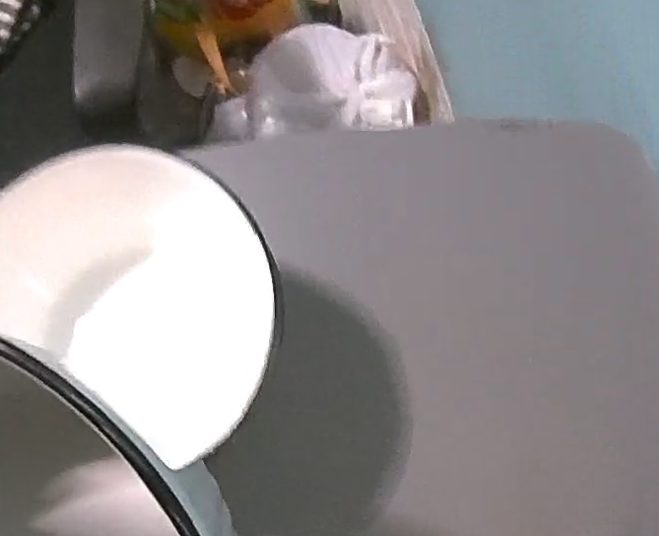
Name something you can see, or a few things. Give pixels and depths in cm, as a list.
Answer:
- table (494, 359): 24.1 cm

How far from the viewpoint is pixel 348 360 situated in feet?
0.785

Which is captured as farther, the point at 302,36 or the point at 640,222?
the point at 302,36

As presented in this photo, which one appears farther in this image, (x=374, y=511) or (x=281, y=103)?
(x=281, y=103)

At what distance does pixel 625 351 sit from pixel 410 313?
9.9 centimetres

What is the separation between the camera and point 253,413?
232 millimetres

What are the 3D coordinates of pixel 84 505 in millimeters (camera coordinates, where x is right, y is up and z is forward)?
(-56, -53, 122)

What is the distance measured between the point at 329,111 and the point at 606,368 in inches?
18.60

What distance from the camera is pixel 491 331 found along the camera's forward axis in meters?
0.244

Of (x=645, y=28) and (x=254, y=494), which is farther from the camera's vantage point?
(x=645, y=28)

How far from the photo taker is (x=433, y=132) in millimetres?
271

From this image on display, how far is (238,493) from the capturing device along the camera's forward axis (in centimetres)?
22.2

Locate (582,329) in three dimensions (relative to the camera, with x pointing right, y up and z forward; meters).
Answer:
(0.110, -0.021, 0.246)

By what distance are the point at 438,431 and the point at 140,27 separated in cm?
30.0

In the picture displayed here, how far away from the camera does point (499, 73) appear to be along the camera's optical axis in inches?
18.13

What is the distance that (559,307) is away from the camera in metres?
0.248

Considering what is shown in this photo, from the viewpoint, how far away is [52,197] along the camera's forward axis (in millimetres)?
184

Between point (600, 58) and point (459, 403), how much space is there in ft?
0.698
